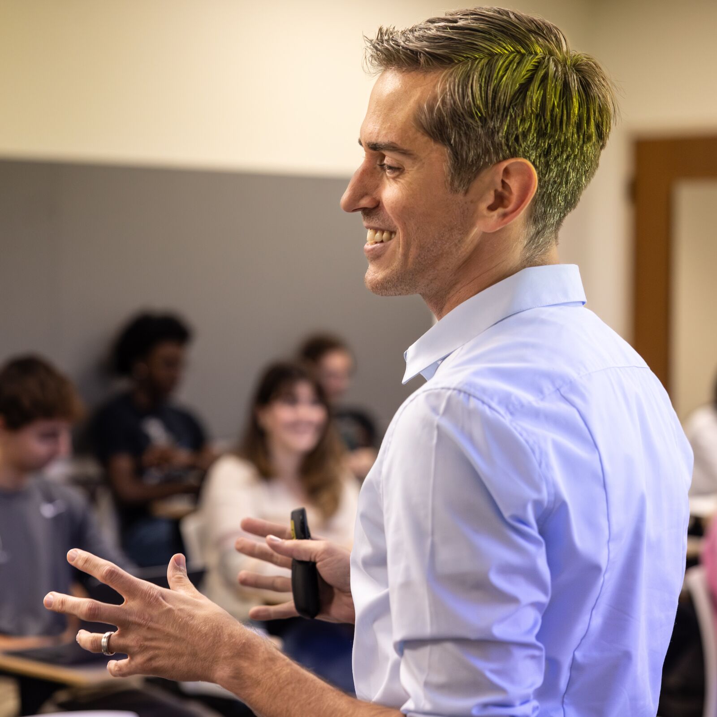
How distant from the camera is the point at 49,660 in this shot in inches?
89.8

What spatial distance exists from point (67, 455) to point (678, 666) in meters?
2.63

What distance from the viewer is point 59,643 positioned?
2523 millimetres

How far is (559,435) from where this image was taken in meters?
0.84

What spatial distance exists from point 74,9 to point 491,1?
70.7 inches

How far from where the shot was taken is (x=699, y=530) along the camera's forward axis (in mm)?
4305

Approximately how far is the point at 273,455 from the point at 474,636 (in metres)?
2.70

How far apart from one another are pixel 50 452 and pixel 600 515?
240 cm

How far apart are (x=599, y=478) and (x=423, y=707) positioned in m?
0.26

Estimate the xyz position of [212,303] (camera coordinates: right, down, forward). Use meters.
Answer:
(-0.69, -0.26, 4.31)

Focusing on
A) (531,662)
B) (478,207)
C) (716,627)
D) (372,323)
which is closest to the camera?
(531,662)

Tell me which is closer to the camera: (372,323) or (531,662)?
(531,662)

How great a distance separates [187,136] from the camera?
420cm

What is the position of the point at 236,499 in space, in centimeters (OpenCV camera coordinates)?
(-44, 50, 327)

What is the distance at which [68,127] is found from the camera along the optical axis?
388 cm

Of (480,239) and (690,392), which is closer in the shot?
(480,239)

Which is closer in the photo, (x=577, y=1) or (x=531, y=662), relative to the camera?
(x=531, y=662)

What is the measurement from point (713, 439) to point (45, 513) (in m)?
3.13

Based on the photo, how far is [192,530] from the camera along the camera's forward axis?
11.3 ft

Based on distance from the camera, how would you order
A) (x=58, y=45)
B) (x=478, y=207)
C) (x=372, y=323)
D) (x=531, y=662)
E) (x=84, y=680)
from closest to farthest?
(x=531, y=662) → (x=478, y=207) → (x=84, y=680) → (x=58, y=45) → (x=372, y=323)

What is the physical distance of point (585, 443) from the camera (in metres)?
0.86

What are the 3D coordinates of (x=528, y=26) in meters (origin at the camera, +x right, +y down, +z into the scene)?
(0.18, -0.36, 0.99)

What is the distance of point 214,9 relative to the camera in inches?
165
